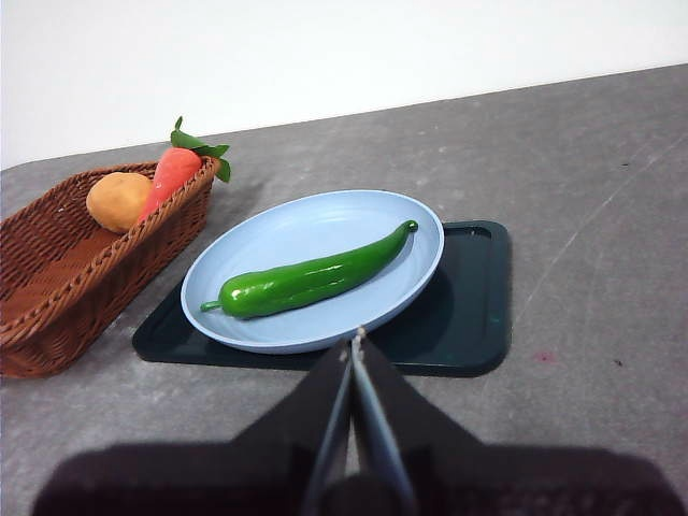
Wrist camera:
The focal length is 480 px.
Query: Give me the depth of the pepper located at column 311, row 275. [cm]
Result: 33.8 cm
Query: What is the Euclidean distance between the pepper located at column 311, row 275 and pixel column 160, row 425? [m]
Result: 0.131 m
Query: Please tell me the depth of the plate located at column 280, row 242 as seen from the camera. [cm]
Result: 42.9 cm
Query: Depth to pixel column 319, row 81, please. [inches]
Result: 29.0 in
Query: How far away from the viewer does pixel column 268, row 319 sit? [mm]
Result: 346 mm
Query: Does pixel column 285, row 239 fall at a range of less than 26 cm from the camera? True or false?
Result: false
